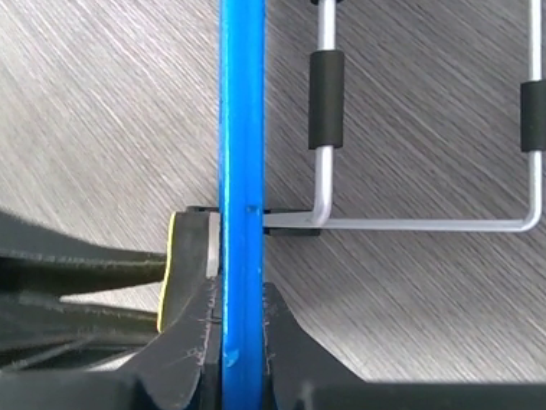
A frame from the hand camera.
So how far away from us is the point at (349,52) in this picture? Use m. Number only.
0.281
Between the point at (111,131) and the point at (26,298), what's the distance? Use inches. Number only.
8.0
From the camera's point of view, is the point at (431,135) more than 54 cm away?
No
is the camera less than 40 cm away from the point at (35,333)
Yes
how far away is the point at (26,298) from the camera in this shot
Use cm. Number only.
17.0
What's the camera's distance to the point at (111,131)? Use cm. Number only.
35.8
